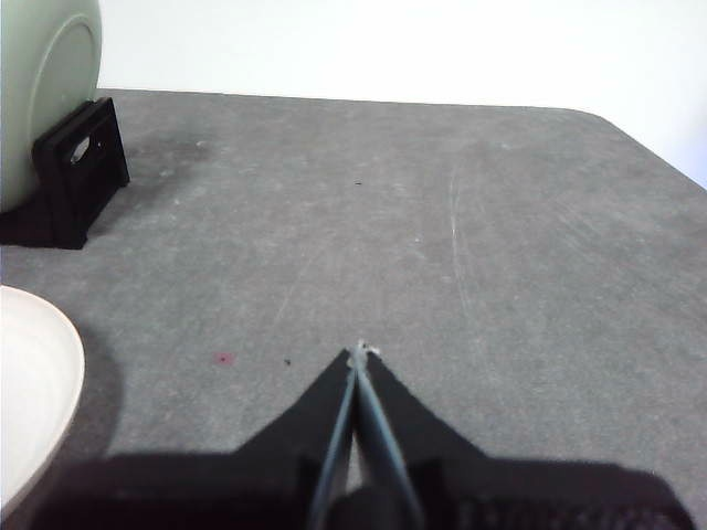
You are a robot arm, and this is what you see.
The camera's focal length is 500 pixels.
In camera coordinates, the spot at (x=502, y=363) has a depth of 29.8 cm.
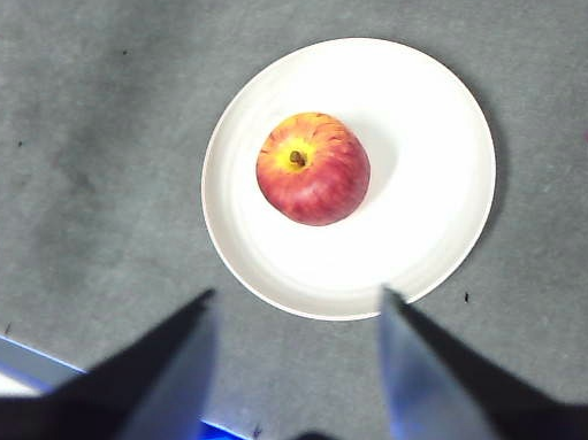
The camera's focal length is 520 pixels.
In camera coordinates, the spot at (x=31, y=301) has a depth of 42.5 cm.
